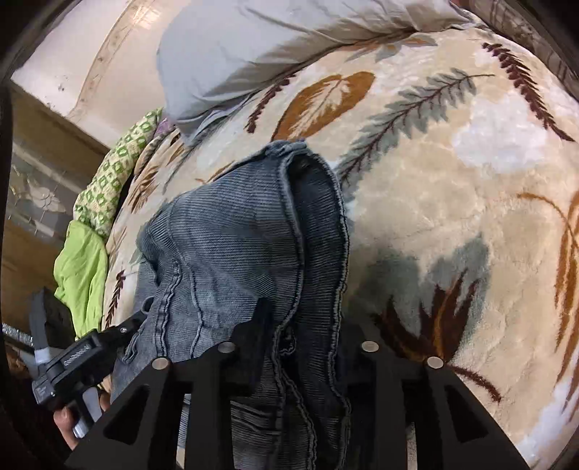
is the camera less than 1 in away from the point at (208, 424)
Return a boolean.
False

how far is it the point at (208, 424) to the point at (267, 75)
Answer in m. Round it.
Approximately 0.44 m

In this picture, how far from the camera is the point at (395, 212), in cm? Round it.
Approximately 13 cm

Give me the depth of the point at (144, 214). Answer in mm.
Approximately 403 mm

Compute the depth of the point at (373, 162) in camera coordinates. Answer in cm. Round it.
Approximately 16 cm

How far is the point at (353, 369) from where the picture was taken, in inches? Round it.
Approximately 3 in

